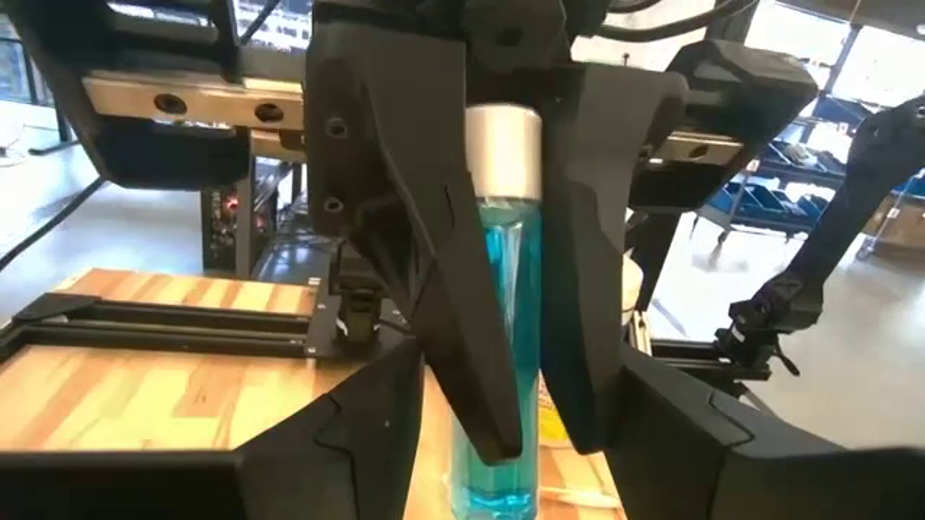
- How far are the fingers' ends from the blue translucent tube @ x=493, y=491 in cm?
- 3.2 centimetres
